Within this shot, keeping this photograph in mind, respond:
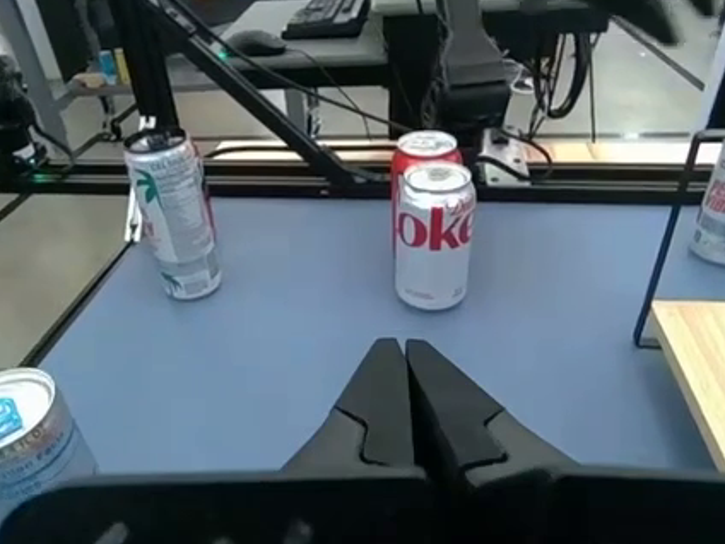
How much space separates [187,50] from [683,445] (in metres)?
0.591

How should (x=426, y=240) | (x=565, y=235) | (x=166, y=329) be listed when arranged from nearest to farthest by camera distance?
(x=426, y=240) < (x=166, y=329) < (x=565, y=235)

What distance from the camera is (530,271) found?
552 mm

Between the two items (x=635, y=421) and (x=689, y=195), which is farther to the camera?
(x=689, y=195)

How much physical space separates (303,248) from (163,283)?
0.493ft

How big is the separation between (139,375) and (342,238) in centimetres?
25.9

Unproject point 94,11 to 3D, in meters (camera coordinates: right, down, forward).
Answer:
(-1.372, -1.336, 2.777)

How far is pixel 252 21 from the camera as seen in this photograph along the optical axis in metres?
1.172

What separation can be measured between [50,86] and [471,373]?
3.034 metres

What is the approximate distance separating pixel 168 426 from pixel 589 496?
0.416 m

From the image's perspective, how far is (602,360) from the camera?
1.476 ft

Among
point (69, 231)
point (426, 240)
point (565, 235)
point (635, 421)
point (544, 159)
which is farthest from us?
point (69, 231)

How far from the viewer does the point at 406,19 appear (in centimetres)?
96.1

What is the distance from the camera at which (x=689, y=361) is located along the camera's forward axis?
38.3cm

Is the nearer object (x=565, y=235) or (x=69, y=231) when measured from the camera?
(x=565, y=235)

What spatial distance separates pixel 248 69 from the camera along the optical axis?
1004 mm

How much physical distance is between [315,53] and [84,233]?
1780mm

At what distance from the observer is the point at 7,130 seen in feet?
2.290

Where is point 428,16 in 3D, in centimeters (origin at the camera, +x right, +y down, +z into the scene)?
(11.3, -44.2, 95.6)

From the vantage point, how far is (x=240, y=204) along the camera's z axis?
2.262ft

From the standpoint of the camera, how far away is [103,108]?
10.787 ft

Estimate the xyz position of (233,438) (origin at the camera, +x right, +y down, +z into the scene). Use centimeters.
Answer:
(-9.4, 12.2, 40.2)

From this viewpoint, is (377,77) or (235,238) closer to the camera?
(235,238)
